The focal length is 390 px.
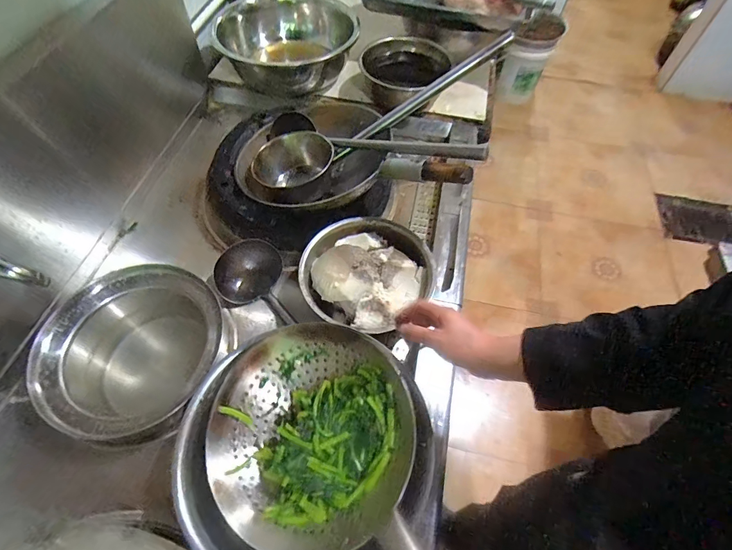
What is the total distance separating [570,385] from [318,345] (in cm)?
32.8

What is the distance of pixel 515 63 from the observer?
77.75 inches

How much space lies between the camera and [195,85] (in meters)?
1.038

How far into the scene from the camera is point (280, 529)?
18.64 inches

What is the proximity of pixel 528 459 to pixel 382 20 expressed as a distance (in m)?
1.458

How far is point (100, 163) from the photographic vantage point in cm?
112.4

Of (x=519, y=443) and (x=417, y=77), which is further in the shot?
(x=519, y=443)

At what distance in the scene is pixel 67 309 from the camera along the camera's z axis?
0.682 meters

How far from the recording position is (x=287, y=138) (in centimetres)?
84.2

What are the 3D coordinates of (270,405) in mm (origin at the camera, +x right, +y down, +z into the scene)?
(-141, 192, 566)

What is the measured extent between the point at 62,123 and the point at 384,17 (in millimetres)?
933

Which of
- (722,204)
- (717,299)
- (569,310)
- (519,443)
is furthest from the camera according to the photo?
(722,204)

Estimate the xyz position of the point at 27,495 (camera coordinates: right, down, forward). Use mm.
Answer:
(-525, 341, 598)

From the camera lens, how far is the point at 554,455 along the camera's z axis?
1.268m

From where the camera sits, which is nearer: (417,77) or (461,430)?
(417,77)

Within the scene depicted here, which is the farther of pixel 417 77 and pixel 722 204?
pixel 722 204

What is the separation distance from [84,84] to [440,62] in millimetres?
942

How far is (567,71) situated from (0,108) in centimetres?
257.7

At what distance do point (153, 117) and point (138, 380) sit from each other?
749mm

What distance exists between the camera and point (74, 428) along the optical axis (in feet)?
1.957

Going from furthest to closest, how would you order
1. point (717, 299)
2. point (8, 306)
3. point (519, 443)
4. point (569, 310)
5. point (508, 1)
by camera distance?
point (569, 310), point (519, 443), point (508, 1), point (8, 306), point (717, 299)

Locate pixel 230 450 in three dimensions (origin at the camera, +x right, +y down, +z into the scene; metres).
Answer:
(-0.183, 0.237, 0.523)

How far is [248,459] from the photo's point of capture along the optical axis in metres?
0.528
